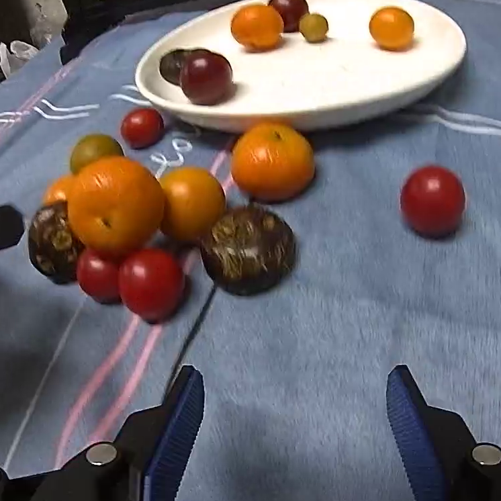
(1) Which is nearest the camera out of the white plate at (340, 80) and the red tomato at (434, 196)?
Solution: the red tomato
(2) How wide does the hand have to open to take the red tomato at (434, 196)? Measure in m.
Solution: about 0.029 m
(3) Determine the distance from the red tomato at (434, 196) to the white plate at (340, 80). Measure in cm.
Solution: about 15.5 cm
